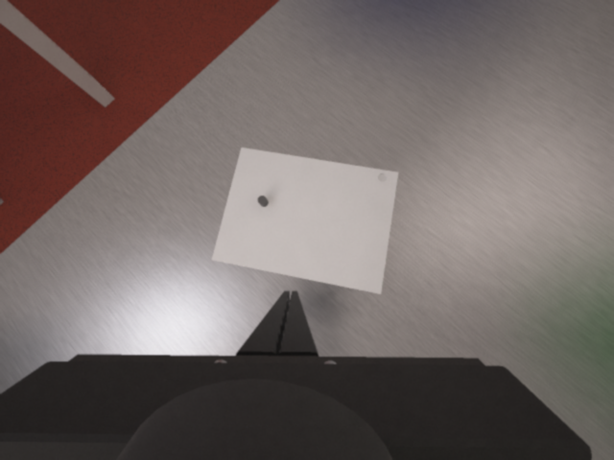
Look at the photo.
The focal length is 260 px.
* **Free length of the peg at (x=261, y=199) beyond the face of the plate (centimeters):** 1.3
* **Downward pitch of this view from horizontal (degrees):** 78
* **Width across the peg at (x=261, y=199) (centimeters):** 1.2
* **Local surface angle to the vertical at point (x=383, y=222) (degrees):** 90
